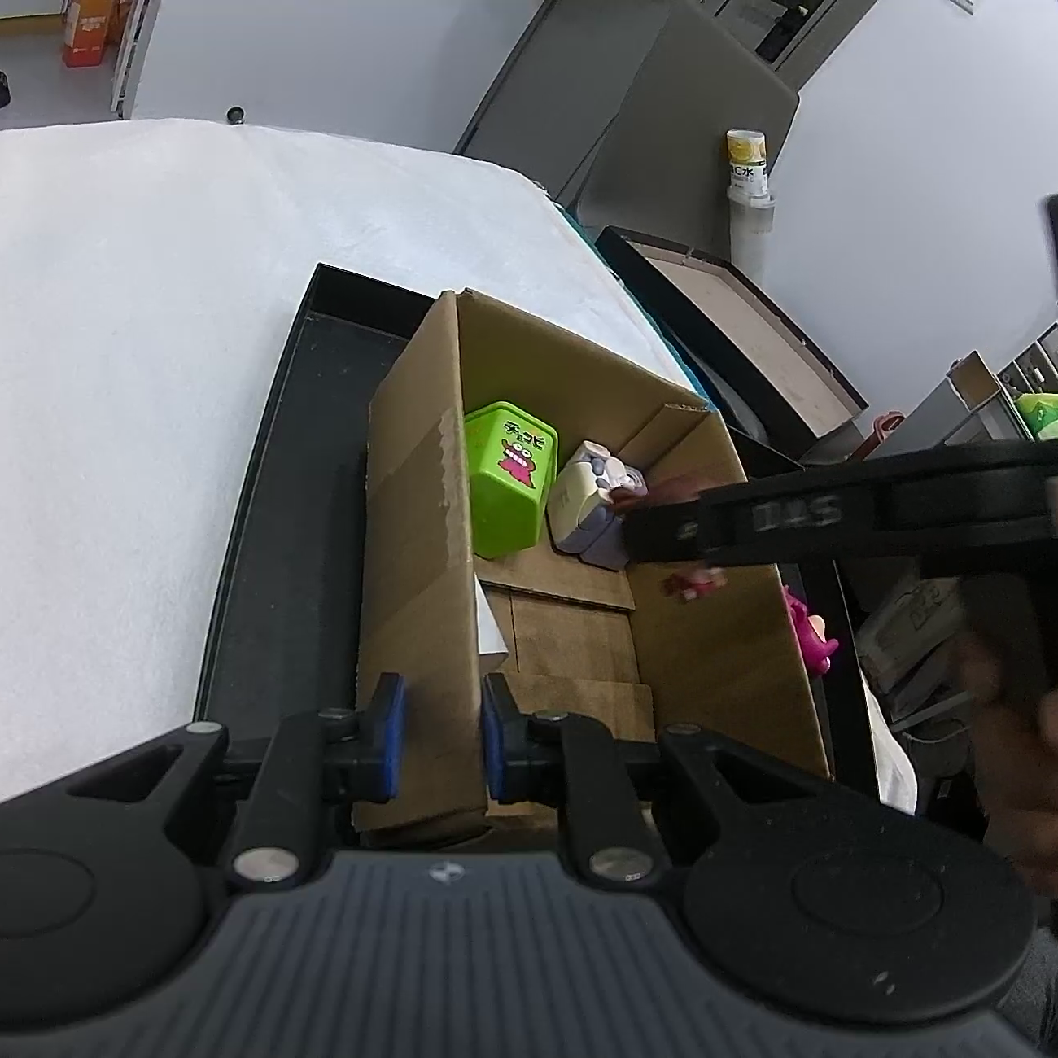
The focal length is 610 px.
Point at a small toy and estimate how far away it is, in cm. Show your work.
Location: (512, 446)
Edges: (509, 403), (518, 550)
Span in pixels = √((518 - 509)² + (550 - 403)²) = 147 px
Real span ≈ 6.8 cm
Depth = focal length · real span / span in pixels = 610 · 6.8 / 147 = 28.2 cm
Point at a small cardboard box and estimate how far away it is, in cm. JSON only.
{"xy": [597, 640], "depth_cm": 29.1}
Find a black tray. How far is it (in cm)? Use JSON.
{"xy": [286, 615], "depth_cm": 23.9}
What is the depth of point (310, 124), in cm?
128.9
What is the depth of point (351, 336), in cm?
34.6
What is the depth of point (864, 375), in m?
0.79
